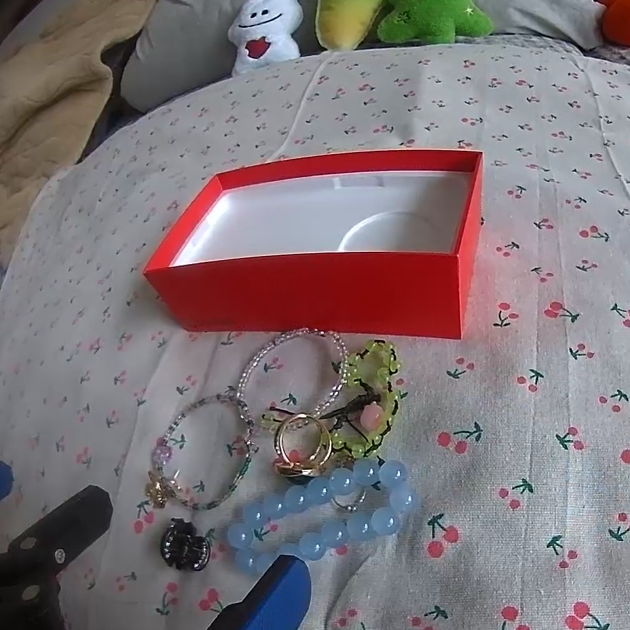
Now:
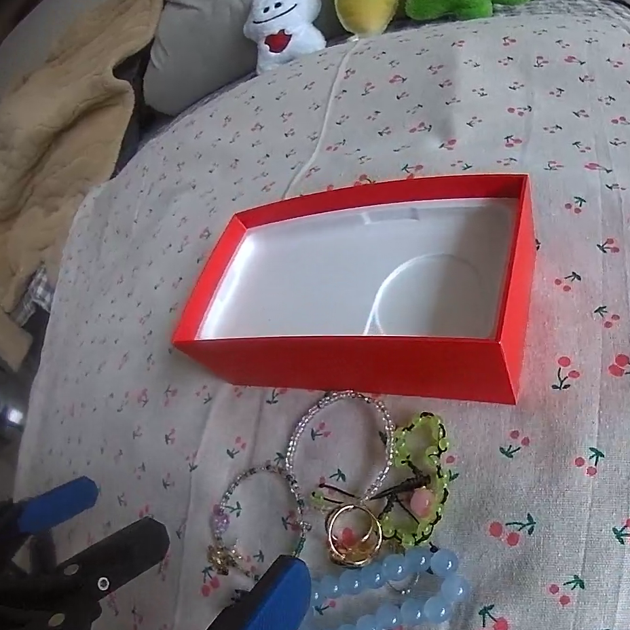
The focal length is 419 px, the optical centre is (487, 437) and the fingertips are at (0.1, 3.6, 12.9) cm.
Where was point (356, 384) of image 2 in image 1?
[313, 323]
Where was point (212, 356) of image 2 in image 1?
[177, 290]
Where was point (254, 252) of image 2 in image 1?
[228, 209]
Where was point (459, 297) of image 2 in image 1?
[417, 243]
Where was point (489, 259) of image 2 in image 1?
[445, 216]
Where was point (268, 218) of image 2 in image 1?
[245, 181]
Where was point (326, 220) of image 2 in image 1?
[300, 184]
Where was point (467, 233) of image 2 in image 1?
[426, 197]
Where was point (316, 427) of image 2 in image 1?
[269, 361]
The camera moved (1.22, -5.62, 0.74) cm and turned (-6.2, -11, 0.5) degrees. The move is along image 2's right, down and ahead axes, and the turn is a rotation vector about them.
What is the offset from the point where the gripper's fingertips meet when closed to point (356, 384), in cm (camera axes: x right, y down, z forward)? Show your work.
Match in image 1: (313, 323)
Lens distortion: too large to triangulate
Depth by eye ~ 19.2 cm
Right of the camera ~ -6.2 cm
Down from the camera ~ -2.5 cm
Offset = (right, down, depth) - fingertips = (-6.2, -2.5, 19.2) - (0.1, 3.6, 12.9) = (-6.3, -6.1, 6.3) cm
Between the fingers? no
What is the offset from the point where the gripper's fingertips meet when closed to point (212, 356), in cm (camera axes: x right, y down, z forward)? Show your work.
Match in image 1: (177, 290)
Lens distortion: too large to triangulate
Depth by eye ~ 18.0 cm
Right of the camera ~ -14.3 cm
Down from the camera ~ -4.2 cm
Offset = (right, down, depth) - fingertips = (-14.3, -4.2, 18.0) - (0.1, 3.6, 12.9) = (-14.4, -7.8, 5.1) cm
Between the fingers? no
